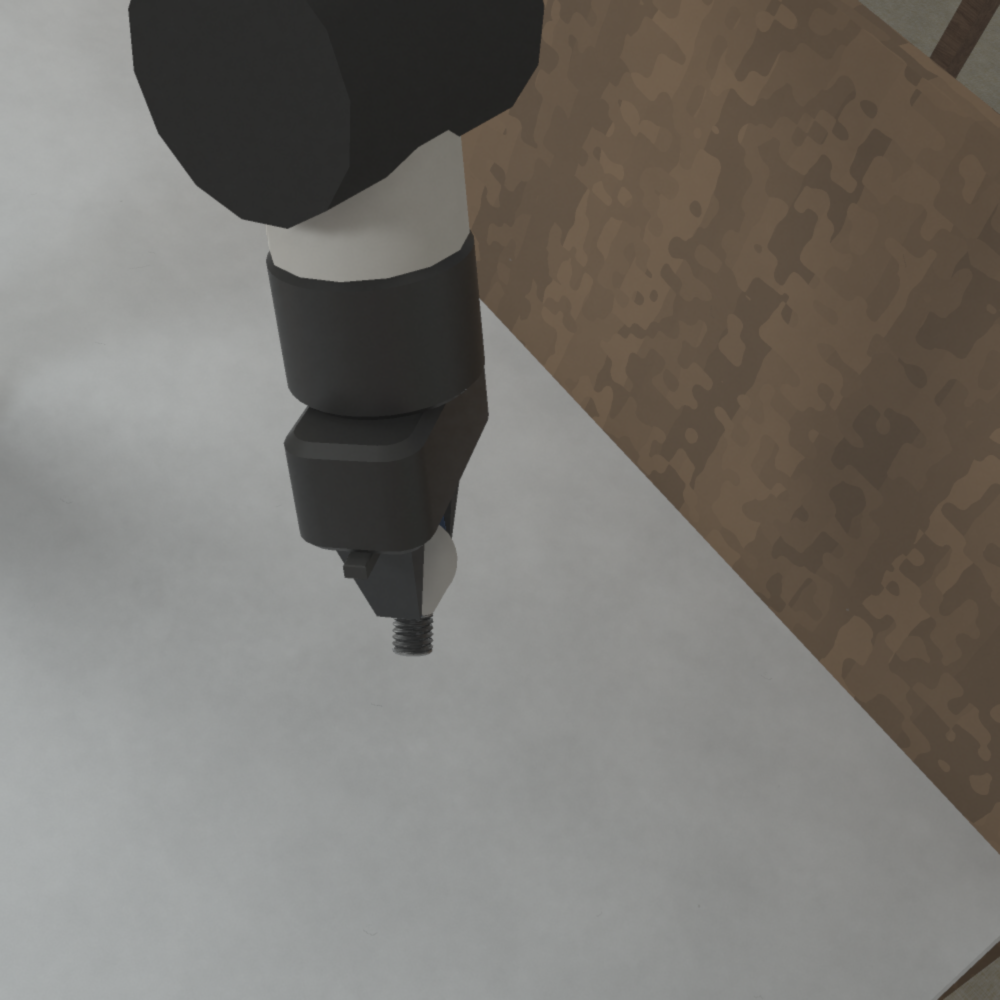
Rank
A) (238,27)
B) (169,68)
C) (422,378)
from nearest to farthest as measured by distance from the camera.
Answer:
(238,27), (169,68), (422,378)

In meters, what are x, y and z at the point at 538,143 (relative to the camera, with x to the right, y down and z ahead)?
(0.025, -0.233, 0.934)

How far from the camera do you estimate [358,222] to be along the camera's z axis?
1.513ft

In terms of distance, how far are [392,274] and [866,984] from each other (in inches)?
19.74

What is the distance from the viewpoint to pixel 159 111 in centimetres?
45.9

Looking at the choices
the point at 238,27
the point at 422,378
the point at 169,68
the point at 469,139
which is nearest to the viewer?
the point at 238,27

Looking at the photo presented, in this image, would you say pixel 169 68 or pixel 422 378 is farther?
pixel 422 378

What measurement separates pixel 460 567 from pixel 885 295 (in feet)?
0.971

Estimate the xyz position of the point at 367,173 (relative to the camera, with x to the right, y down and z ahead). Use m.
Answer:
(-0.041, -0.100, 0.438)

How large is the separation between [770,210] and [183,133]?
0.436 metres

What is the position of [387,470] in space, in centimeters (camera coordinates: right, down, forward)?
(-3.8, -1.0, 48.6)

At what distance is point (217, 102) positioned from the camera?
1.444 feet

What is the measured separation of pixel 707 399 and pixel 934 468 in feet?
0.538

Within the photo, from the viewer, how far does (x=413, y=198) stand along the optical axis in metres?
0.463

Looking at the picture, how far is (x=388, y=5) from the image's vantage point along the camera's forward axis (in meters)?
0.416

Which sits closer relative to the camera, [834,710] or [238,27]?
[238,27]

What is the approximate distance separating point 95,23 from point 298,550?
1.740ft

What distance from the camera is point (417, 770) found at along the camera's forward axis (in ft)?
2.540

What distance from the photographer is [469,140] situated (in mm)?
986

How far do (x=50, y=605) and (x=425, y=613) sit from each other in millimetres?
297

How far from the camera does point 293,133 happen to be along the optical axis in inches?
16.83

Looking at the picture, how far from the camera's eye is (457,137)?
478 mm

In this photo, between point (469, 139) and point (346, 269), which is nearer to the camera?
point (346, 269)
